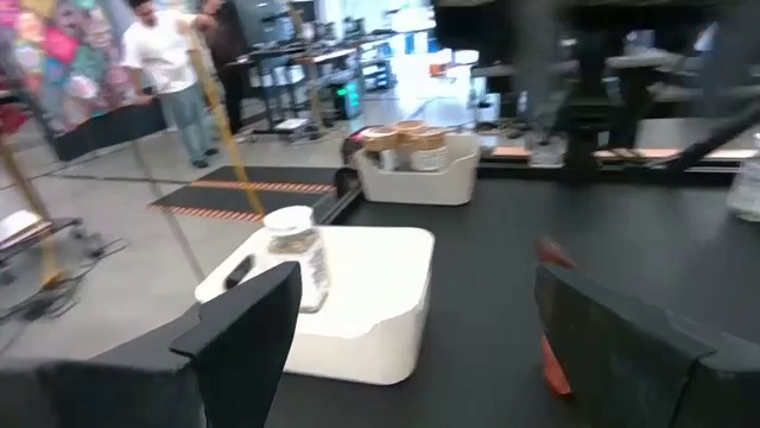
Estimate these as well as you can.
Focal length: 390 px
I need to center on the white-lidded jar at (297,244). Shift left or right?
left
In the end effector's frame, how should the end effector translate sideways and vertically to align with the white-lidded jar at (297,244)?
left 97 mm / down 101 mm
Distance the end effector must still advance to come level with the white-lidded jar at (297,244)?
257 mm
